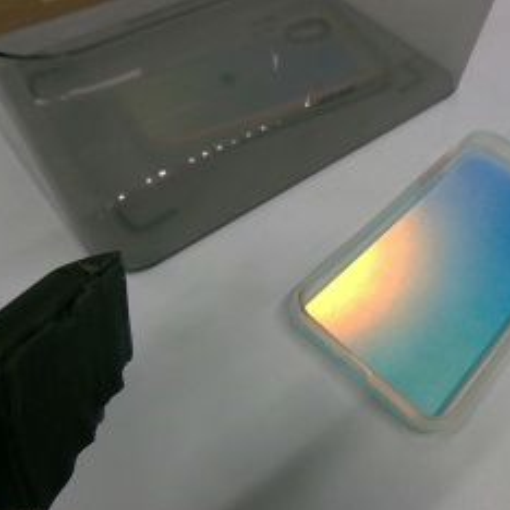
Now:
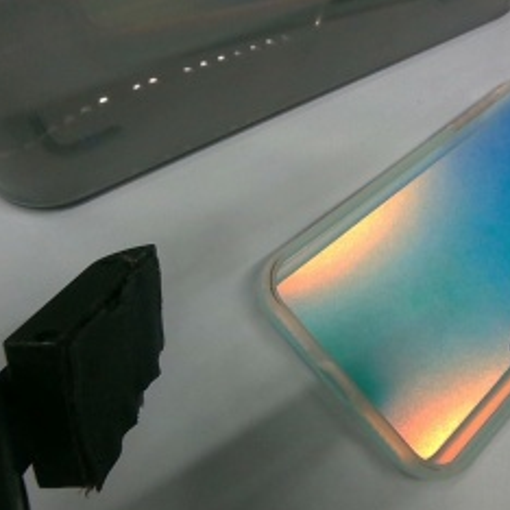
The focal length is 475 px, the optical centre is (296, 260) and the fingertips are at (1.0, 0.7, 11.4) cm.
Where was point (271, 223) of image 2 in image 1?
[295, 263]
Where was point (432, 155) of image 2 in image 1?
[409, 202]
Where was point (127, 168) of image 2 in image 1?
[186, 236]
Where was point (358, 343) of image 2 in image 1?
[370, 339]
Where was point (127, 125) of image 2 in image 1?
[180, 206]
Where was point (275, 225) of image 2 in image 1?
[299, 264]
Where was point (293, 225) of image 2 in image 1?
[312, 262]
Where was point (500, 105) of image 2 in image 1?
[455, 161]
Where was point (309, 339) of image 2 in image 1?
[333, 340]
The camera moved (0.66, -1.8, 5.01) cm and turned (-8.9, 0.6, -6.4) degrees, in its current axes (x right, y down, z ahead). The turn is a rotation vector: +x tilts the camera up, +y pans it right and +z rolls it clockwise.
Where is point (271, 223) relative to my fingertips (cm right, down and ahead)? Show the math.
In image 1: (295, 263)
Lens distortion: small
Corrected for the turn = (295, 263) rotated by (8.9, -0.6, 6.4) degrees = (294, 188)
Disparity in y = 188 - 223 = -35 px
Pixels from centre = 188 - 260 = -72 px
Depth = (focal length * move down - pixels from centre * move ahead) / disparity = (475 * (-1.8) - (-72) * 5.01) / (-35) = (-855 - (-360.72)) / (-35) = -494.28 / (-35) = 14.1 cm
Right of the camera = (x - centre x) * depth / focal length = (271 - 296) * 14.1 / 475 = -0.7 cm
Down from the camera = (y - centre y) * depth / focal length = (223 - 260) * 14.1 / 475 = -1.1 cm
Offset = (right, down, depth) - fingertips = (-0.7, -1.1, 14.1) - (1.0, 0.7, 11.4) = (-1.7, -1.8, 2.7) cm
Would closing now pinch that exact spot? no
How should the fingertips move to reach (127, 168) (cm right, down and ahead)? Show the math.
In image 1: (186, 236)
Lens distortion: small
Corrected for the turn = (186, 236) rotated by (8.9, -0.6, 6.4) degrees = (186, 148)
Disparity in x = 186 - 127 = 59 px
Pixels from centre = 186 - 296 = -110 px
Depth = (focal length * move right - pixels from centre * move ahead) / disparity = (475 * 0.66 - (-110) * 5.01) / 59 = (313.5 - (-551.1)) / 59 = 864.6 / 59 = 14.7 cm
Right of the camera = (x - centre x) * depth / focal length = (127 - 296) * 14.7 / 475 = -5.2 cm
Down from the camera = (y - centre y) * depth / focal length = (168 - 260) * 14.7 / 475 = -2.8 cm
Offset = (right, down, depth) - fingertips = (-5.2, -2.8, 14.7) - (1.0, 0.7, 11.4) = (-6.2, -3.5, 3.3) cm
Would closing now pinch that exact spot? no
